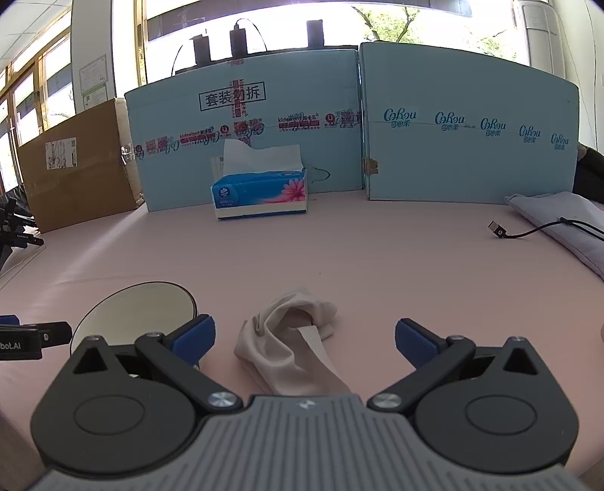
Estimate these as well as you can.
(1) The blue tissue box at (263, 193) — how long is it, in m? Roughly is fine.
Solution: 0.15 m.
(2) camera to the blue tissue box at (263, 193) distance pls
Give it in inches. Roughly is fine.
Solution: 17 in.
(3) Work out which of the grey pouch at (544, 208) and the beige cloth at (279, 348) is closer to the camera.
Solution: The beige cloth.
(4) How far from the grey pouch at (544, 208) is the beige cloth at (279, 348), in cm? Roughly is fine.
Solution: 46 cm.
